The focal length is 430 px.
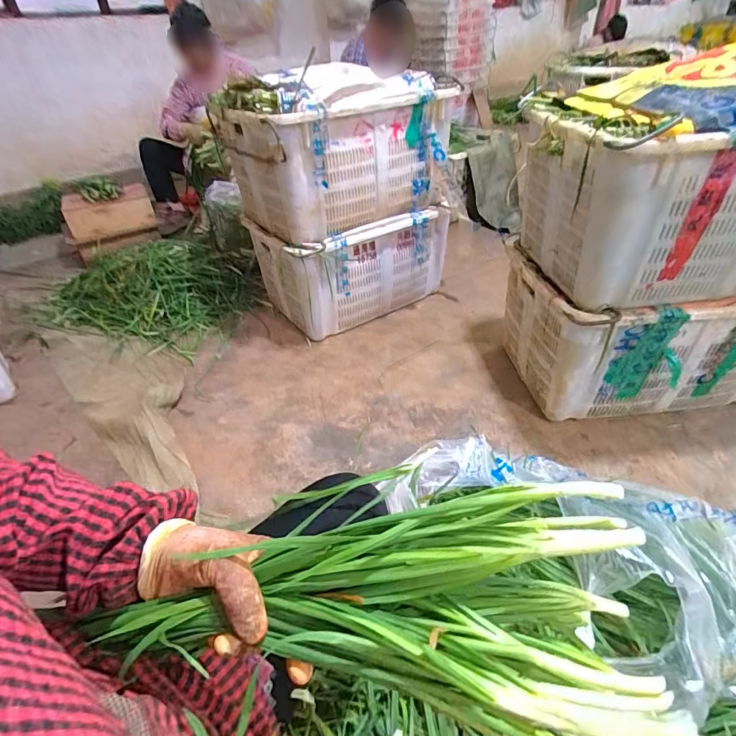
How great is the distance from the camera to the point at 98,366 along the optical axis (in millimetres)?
1497

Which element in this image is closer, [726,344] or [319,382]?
[726,344]

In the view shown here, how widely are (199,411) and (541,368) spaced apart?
0.991 m

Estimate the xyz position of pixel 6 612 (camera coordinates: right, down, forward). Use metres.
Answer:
(-0.193, 0.130, 0.230)

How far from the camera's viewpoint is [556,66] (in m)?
1.836

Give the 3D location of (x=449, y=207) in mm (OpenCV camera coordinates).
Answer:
(287, -564, 1513)

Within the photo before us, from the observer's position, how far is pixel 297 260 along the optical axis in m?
1.315

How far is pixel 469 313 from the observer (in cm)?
167.7

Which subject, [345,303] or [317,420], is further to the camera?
[345,303]

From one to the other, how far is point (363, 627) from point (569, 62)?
2316 mm

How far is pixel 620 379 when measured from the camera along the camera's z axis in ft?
3.556

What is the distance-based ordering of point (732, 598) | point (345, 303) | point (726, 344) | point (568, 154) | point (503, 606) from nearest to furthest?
point (503, 606), point (732, 598), point (568, 154), point (726, 344), point (345, 303)

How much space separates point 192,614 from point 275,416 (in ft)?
3.172

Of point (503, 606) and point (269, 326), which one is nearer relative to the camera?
point (503, 606)

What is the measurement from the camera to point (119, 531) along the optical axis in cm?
32.6

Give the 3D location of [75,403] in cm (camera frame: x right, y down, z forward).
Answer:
(-84.9, 10.3, 125.1)

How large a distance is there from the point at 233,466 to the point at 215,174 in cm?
166.3

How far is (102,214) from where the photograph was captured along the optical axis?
6.699 ft

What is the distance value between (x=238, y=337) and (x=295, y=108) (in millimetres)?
810

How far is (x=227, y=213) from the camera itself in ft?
6.065

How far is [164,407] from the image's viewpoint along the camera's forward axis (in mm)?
1259

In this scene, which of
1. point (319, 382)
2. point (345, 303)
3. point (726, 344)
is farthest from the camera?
point (345, 303)

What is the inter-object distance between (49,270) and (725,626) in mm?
2749
